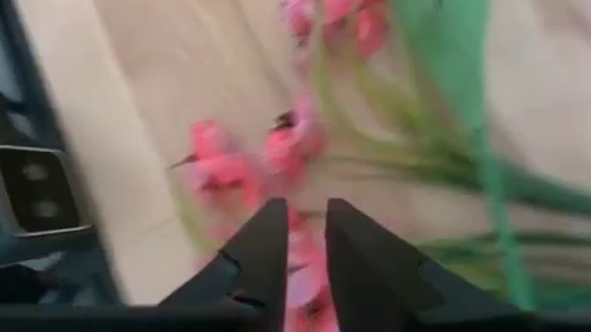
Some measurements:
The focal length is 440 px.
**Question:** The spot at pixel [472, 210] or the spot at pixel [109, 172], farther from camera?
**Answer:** The spot at pixel [109, 172], I'd say.

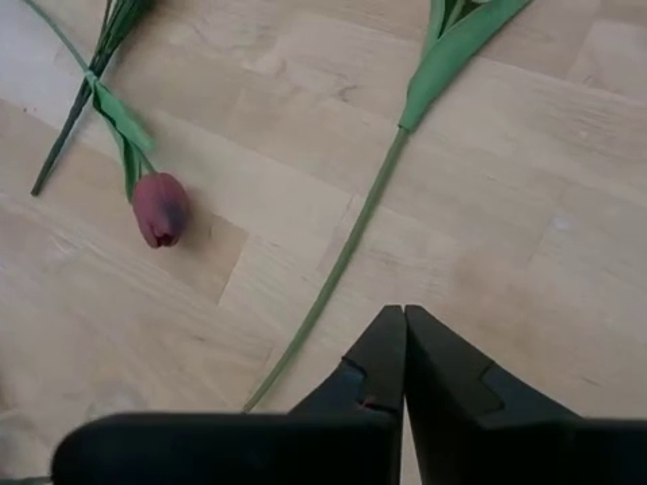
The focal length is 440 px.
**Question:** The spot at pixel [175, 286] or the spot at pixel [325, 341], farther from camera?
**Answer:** The spot at pixel [175, 286], I'd say.

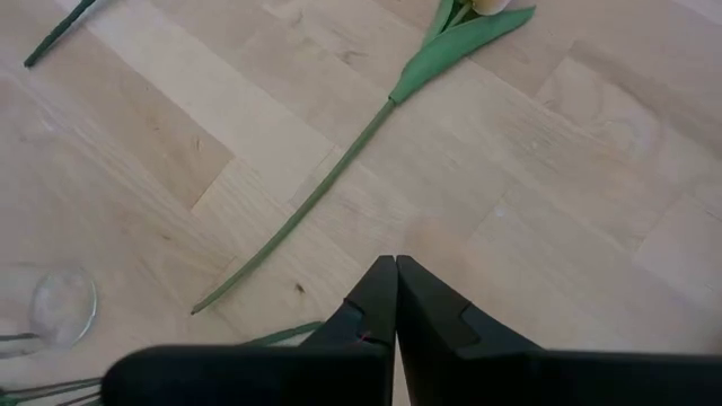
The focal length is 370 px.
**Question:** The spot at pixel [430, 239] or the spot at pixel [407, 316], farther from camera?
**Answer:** The spot at pixel [430, 239], I'd say.

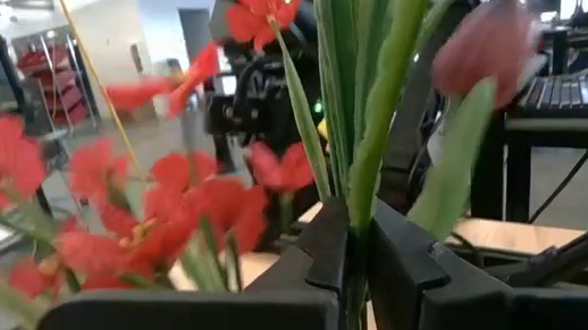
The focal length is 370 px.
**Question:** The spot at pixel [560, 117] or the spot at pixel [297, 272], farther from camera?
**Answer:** The spot at pixel [560, 117], I'd say.

